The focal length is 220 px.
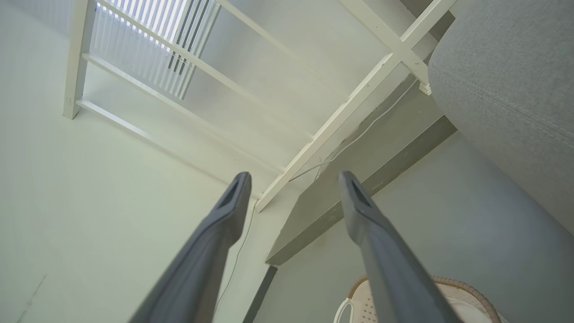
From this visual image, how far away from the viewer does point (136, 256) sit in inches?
34.53

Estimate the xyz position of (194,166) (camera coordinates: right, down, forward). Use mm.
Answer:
(-415, 25, 971)

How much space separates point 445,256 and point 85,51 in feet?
3.947

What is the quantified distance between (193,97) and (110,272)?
80.0 centimetres

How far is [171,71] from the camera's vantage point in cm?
84.6

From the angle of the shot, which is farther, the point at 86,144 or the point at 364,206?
the point at 86,144

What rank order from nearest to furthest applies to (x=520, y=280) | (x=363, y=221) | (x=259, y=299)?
1. (x=363, y=221)
2. (x=520, y=280)
3. (x=259, y=299)

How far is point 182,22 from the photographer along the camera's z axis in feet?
2.240

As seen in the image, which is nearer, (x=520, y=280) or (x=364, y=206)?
(x=364, y=206)

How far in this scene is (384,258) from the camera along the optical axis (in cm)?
6.6

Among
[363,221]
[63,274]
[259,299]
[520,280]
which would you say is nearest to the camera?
[363,221]

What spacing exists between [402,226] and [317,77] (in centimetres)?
51.3

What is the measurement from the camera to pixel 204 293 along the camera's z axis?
0.061 m

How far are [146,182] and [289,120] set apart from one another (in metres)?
0.649

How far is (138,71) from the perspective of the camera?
2.814 ft

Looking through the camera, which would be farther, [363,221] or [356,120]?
[356,120]

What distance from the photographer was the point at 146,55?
817mm

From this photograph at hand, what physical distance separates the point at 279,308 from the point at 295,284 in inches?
4.90

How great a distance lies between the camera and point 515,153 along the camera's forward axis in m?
0.224

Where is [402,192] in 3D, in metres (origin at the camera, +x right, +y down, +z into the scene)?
(0.351, 0.096, 0.675)

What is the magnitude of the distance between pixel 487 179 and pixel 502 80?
14.22 inches

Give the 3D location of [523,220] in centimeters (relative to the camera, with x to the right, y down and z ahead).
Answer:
(43.7, 10.9, 39.1)

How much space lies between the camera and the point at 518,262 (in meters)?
0.367
